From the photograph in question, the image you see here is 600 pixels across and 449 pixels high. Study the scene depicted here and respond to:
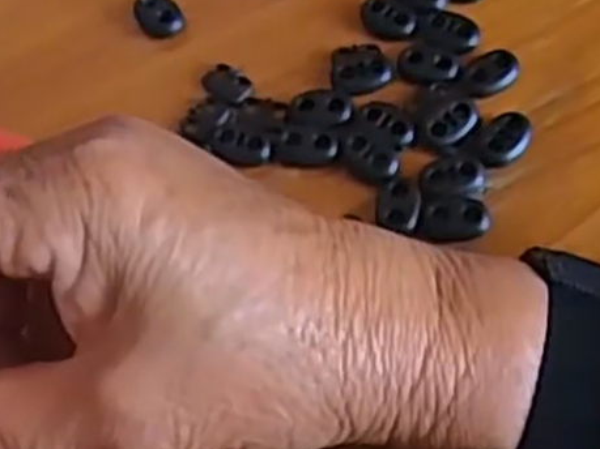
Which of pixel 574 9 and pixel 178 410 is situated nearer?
pixel 178 410

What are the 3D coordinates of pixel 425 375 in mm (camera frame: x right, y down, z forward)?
(27, 33, 223)

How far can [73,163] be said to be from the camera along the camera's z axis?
0.708 feet

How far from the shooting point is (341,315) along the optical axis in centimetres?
22.1

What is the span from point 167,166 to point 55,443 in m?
0.062

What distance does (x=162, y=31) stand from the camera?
0.396m

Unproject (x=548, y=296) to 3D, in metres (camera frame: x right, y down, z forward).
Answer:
(0.057, 0.017, 0.234)

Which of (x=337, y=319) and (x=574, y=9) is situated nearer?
(x=337, y=319)

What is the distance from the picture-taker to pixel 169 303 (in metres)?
0.212

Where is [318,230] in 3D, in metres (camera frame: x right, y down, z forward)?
(0.004, 0.001, 0.231)

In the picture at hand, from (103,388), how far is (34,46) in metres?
0.222

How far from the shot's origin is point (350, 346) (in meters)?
0.220

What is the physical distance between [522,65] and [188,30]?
4.95 inches

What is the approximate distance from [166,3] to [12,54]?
0.203 ft

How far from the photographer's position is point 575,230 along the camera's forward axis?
334 mm

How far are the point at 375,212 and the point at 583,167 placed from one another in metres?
0.072

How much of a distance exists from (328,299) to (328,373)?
0.016 metres

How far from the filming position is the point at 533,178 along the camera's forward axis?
1.124 feet

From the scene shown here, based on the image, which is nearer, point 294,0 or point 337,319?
point 337,319

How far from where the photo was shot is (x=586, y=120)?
351 millimetres

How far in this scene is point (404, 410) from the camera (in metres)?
0.225
